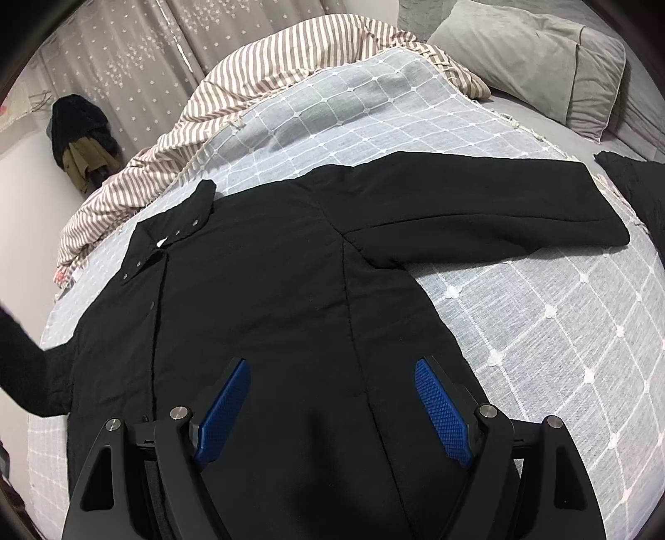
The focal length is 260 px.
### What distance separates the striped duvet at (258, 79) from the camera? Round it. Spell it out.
fifty centimetres

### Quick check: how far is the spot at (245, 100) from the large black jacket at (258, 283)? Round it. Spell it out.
sixty centimetres

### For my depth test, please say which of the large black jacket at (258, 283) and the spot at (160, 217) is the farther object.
the spot at (160, 217)

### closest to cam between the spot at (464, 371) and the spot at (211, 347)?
the spot at (464, 371)

